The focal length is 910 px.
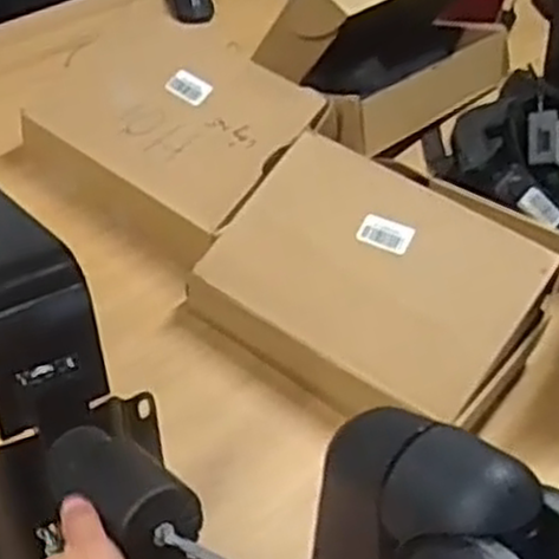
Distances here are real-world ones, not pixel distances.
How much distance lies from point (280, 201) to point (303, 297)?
10.9 centimetres

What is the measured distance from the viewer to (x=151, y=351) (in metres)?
0.935

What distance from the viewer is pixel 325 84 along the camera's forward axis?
1.094 m

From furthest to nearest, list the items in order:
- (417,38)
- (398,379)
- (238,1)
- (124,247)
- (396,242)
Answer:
(238,1) > (417,38) > (124,247) > (396,242) > (398,379)

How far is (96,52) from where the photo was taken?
1.208 m

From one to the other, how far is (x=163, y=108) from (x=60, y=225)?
0.180m

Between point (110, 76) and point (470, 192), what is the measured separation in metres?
0.448

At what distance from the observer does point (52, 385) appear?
0.539 m

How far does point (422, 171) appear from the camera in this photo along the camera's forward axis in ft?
3.620

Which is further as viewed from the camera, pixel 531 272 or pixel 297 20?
pixel 297 20

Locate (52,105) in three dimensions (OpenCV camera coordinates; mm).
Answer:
(-273, -208, 1090)

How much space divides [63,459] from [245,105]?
1.995 ft

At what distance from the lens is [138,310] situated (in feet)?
3.165

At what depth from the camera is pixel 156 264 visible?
3.322ft

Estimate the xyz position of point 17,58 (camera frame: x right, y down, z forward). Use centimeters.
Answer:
(-35.6, -29.9, 123.0)

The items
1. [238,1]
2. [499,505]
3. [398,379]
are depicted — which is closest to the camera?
[499,505]

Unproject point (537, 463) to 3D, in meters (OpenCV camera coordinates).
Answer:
(0.250, 0.180, 0.904)

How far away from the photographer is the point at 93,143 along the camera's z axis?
1056 millimetres

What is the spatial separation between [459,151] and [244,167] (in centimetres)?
28.8

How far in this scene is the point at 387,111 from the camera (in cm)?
106.1

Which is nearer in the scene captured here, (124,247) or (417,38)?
(124,247)

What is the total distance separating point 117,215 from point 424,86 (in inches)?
15.43

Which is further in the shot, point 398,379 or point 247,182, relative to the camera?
point 247,182
